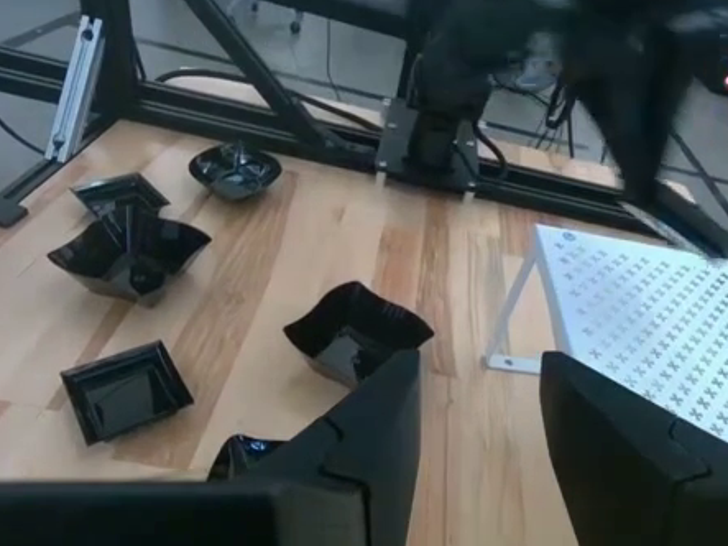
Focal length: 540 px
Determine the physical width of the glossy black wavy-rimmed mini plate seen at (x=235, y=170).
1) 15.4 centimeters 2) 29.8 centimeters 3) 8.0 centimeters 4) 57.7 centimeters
3) 8.0 centimeters
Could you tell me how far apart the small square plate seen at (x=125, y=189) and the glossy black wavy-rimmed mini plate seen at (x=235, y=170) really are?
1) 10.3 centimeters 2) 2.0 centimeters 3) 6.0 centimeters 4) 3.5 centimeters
1) 10.3 centimeters
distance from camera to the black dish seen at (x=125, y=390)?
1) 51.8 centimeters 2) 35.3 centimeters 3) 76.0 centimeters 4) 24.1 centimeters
2) 35.3 centimeters
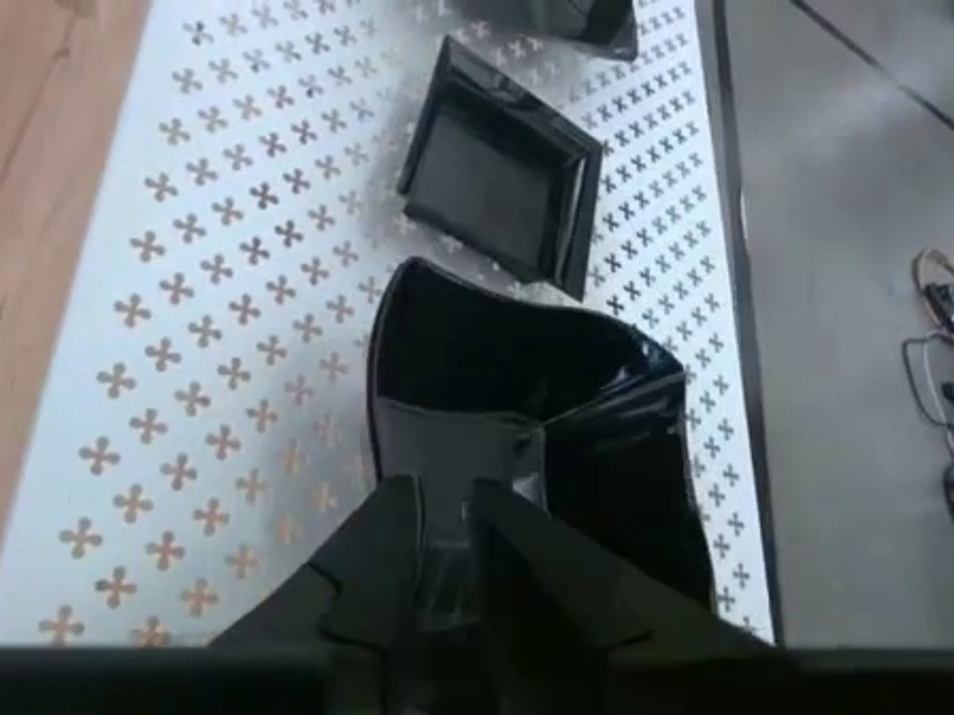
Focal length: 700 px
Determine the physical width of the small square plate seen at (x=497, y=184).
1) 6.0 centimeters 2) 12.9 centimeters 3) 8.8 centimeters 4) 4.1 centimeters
1) 6.0 centimeters
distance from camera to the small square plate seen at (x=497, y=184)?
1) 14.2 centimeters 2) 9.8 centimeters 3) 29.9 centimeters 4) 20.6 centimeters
4) 20.6 centimeters
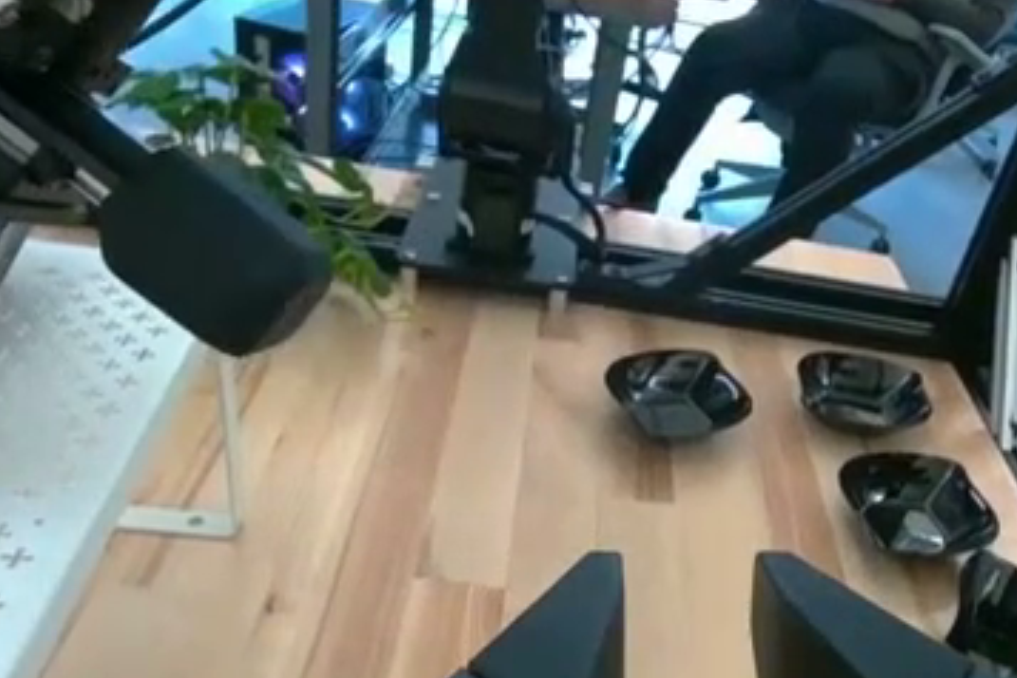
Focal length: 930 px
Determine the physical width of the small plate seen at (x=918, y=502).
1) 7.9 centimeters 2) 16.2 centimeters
1) 7.9 centimeters
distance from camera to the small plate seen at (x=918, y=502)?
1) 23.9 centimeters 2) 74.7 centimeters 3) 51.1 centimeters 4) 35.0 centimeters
3) 51.1 centimeters
